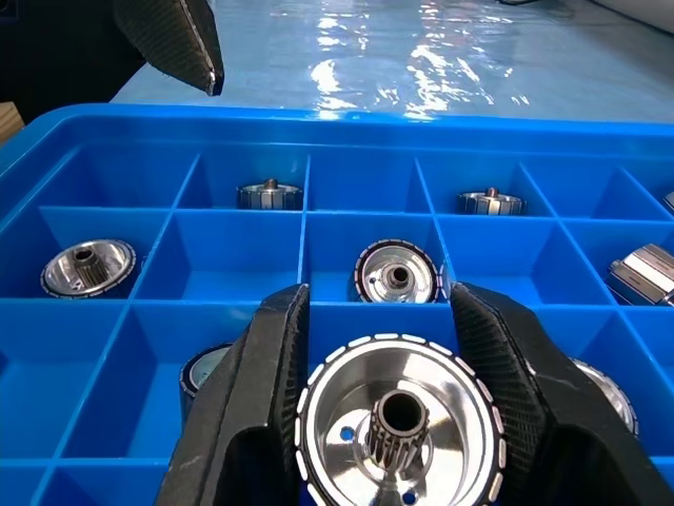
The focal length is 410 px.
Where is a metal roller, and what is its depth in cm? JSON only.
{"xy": [394, 271], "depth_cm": 16.1}
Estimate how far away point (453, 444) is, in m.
0.07
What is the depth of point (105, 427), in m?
0.12
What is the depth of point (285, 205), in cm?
19.9
